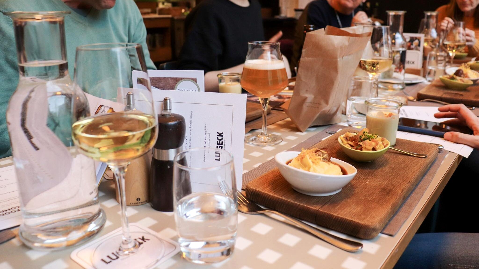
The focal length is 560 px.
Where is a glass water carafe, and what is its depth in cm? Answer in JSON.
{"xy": [50, 138], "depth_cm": 58.4}
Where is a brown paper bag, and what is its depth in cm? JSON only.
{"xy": [325, 74], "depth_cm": 97.9}
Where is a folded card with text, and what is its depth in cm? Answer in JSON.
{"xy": [204, 119], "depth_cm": 70.8}
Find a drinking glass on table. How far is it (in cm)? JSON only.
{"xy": [116, 133], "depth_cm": 53.9}
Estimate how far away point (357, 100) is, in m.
1.05
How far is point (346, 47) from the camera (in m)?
0.95
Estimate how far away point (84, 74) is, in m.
0.54
